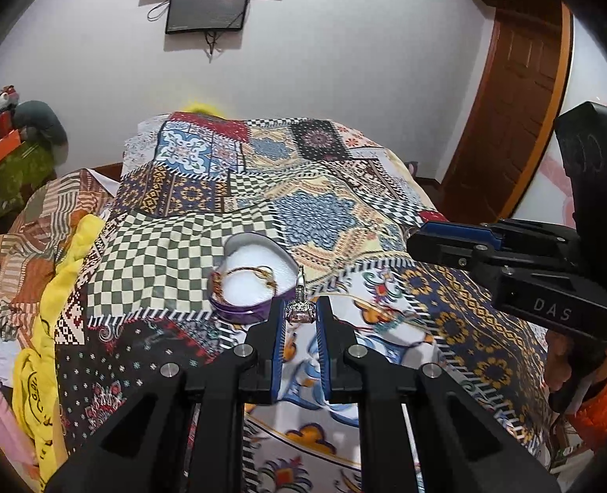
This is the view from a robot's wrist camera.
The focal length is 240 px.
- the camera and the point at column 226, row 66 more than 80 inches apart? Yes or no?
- No.
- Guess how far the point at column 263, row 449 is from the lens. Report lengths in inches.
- 5.1 inches.
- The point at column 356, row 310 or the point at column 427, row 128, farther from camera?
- The point at column 427, row 128.
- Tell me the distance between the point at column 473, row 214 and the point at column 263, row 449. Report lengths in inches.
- 82.6 inches.
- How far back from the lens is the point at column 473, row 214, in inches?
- 63.6 inches.
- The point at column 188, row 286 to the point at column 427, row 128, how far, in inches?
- 80.7 inches.
